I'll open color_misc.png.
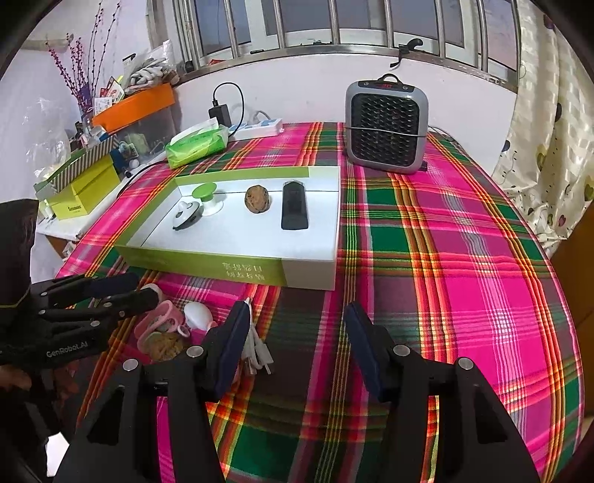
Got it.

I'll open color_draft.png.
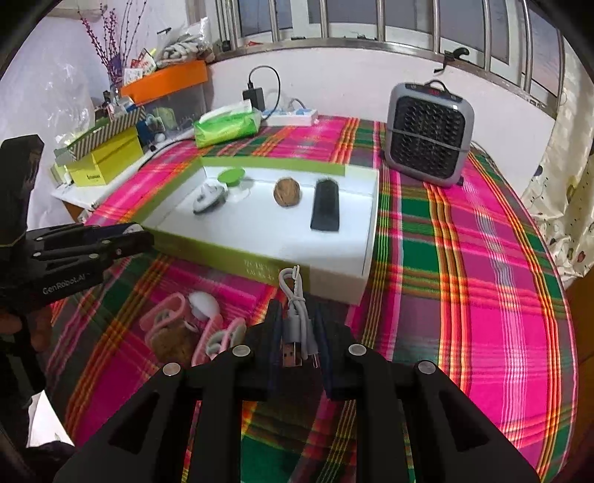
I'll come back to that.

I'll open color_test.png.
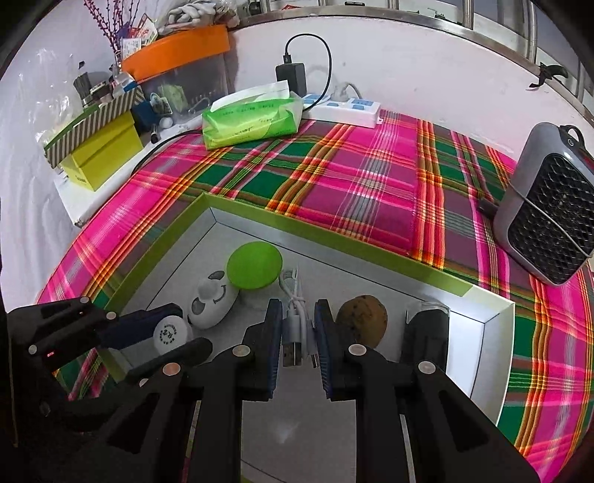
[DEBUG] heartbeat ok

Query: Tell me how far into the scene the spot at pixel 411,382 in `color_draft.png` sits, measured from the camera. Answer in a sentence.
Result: The estimated depth of the spot at pixel 411,382 in `color_draft.png` from the camera is 61 mm.
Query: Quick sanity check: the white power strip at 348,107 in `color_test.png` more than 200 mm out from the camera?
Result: yep
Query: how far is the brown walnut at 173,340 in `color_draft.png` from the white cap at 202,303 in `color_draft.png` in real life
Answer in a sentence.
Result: The 3D distance between the white cap at 202,303 in `color_draft.png` and the brown walnut at 173,340 in `color_draft.png` comes to 35 mm.
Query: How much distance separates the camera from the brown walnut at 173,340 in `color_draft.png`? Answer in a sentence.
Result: The estimated depth of the brown walnut at 173,340 in `color_draft.png` from the camera is 128 mm.
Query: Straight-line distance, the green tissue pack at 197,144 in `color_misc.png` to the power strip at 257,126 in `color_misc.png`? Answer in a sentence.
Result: The Euclidean distance from the green tissue pack at 197,144 in `color_misc.png` to the power strip at 257,126 in `color_misc.png` measures 146 mm.
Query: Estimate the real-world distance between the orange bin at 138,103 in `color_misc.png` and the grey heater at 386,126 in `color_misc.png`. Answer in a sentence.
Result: The Euclidean distance from the orange bin at 138,103 in `color_misc.png` to the grey heater at 386,126 in `color_misc.png` measures 606 mm.
